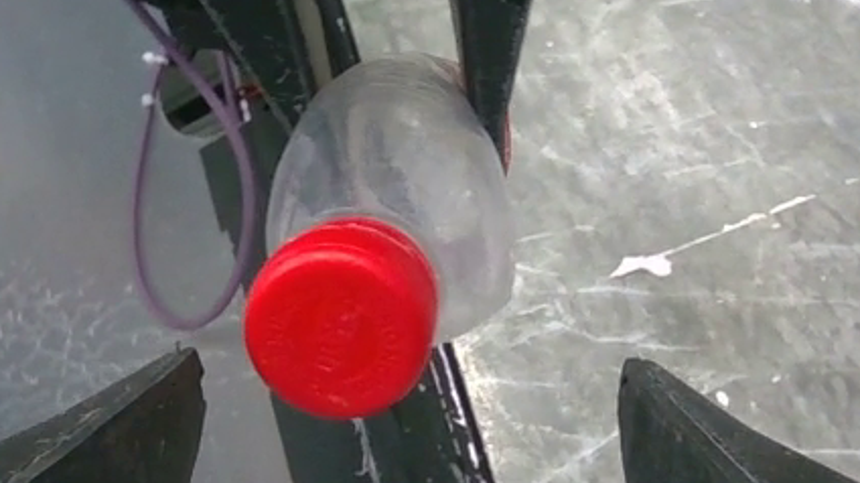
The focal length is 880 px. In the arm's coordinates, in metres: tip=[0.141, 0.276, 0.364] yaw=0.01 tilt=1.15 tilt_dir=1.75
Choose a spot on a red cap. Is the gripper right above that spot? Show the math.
Red cap: pixel (343, 291)
Where the gripper would land: (405, 376)
Gap right in the image ≈ -0.005 m
Gap up in the image ≈ 0.012 m
Image right, in the arm's axes = (cos(yaw), sin(yaw)) = (cos(0.01), sin(0.01)) = (1.000, 0.010)
Image up, in the arm's axes = (-sin(yaw), cos(yaw)) = (-0.010, 1.000)
Move = gap right · image right + gap up · image up = -0.005 · (1.000, 0.010) + 0.012 · (-0.010, 1.000) = (-0.005, 0.012) m
New position = tip + move = (0.141, 0.276) + (-0.005, 0.012) = (0.136, 0.288) m
Length of the move = √((-0.005)² + 0.012²) = 0.013 m
Lined up (within 0.02 m)? 0.013 < 0.02, so yes
